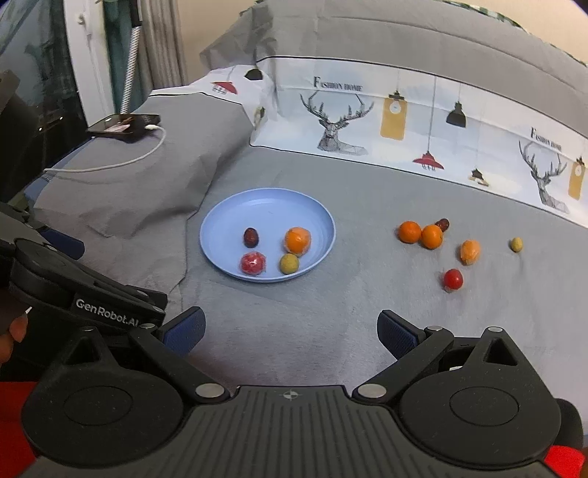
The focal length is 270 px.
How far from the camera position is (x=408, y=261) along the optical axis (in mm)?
376

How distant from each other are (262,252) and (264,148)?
1.114ft

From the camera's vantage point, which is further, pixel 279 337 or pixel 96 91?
pixel 96 91

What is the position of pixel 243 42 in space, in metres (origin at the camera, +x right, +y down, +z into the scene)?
(-0.153, -0.626, 0.663)

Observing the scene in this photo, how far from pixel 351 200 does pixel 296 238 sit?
16.9 centimetres

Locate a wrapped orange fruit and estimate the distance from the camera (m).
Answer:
(470, 252), 0.357 m

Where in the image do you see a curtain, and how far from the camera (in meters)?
[121,55], 0.633 meters

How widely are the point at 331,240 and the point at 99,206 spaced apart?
1.022ft

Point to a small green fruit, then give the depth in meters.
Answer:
(516, 244), 0.375 meters

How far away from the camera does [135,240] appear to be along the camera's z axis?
1.092 ft

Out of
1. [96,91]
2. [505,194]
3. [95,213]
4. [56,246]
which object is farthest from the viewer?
[96,91]

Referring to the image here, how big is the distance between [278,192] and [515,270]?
1.422 ft

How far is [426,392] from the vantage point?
0.174 ft

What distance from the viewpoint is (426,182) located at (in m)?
0.53

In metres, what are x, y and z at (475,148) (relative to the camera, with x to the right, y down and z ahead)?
(0.467, -0.251, 0.557)

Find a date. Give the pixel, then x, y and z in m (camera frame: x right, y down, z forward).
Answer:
[443, 223], at (0.253, -0.039, 0.412)

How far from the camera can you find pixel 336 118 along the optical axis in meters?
0.65

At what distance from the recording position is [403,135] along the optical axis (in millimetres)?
609

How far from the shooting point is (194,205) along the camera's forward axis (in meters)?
0.44

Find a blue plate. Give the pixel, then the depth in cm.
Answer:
[235,206], 44.5 cm

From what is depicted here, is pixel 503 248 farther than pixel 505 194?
No

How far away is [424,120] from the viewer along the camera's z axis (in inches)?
22.88

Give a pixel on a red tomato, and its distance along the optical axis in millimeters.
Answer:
[452, 278], 324 millimeters
